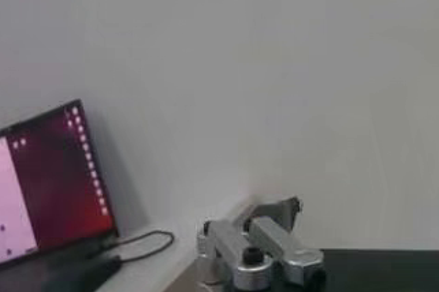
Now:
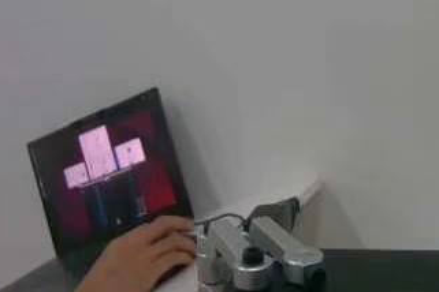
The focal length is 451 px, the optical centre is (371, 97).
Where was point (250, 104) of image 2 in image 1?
[181, 119]
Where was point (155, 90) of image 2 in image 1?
[78, 102]
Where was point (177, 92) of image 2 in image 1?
[102, 106]
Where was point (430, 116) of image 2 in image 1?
[362, 132]
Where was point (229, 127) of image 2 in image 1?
[158, 143]
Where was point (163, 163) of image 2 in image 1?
[87, 182]
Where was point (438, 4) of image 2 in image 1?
[370, 22]
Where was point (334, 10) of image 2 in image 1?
[267, 25]
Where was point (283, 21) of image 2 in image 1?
[215, 35]
